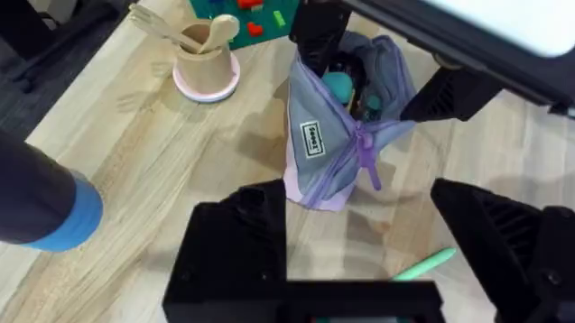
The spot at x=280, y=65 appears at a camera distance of 43.0 cm.
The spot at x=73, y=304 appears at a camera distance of 30.4 cm.
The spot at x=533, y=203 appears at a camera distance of 39.8 cm.
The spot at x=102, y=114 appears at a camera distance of 37.8 cm.
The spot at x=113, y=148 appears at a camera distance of 36.4 cm.
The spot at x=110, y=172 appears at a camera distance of 35.4 cm.
